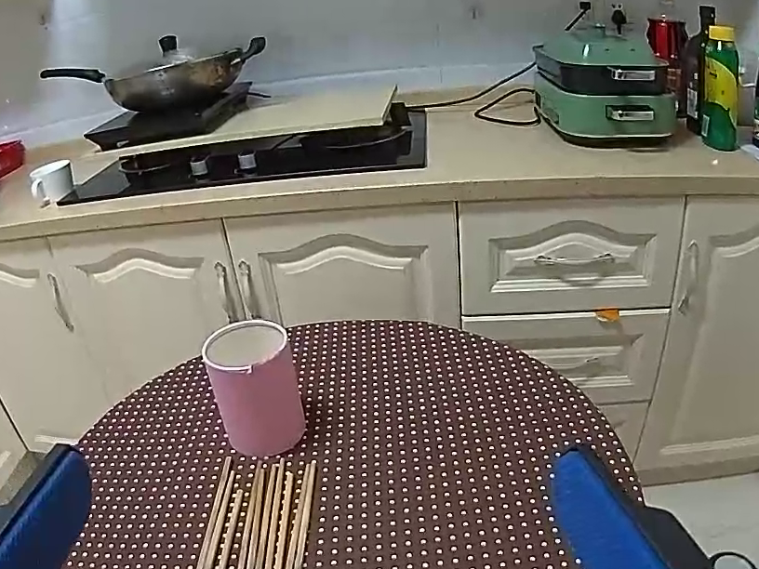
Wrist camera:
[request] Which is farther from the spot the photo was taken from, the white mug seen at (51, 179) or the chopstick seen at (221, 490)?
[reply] white mug
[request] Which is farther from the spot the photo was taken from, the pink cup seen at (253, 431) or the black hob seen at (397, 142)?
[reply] black hob
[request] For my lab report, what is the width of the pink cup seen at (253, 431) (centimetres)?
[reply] 7.4
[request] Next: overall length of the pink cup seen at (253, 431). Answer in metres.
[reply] 0.128
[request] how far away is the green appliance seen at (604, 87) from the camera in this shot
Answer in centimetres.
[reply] 84.7
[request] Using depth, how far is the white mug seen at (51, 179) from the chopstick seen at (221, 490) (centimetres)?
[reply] 85.9
